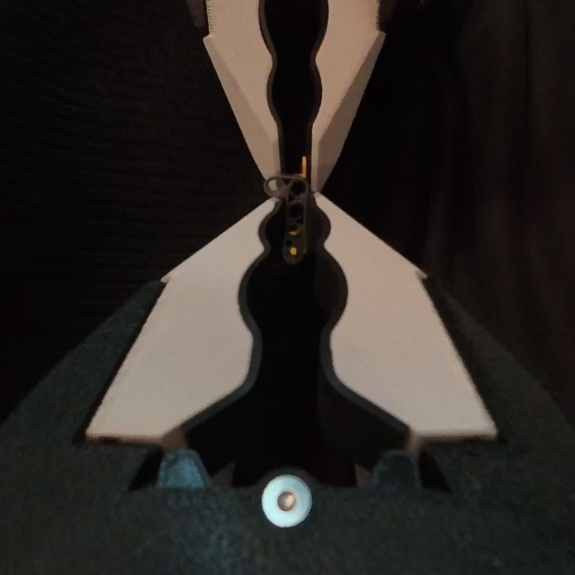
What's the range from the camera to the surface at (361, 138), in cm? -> Around 19.7 cm.
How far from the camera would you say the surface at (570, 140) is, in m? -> The depth is 0.143 m.
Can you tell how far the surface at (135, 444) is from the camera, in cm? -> Maybe 6.7 cm.
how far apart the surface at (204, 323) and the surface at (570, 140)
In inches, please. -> 5.8 in
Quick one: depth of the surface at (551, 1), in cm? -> Estimated at 15.5 cm.
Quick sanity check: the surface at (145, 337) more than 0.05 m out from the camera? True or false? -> true
